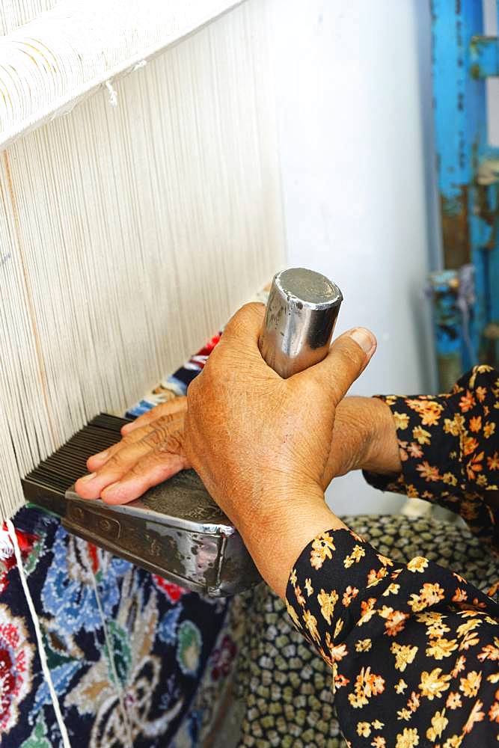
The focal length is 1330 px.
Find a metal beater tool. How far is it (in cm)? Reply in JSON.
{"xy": [184, 499], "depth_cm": 80.5}
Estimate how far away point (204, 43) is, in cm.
94.6
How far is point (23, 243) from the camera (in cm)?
78.4
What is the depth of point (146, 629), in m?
0.991
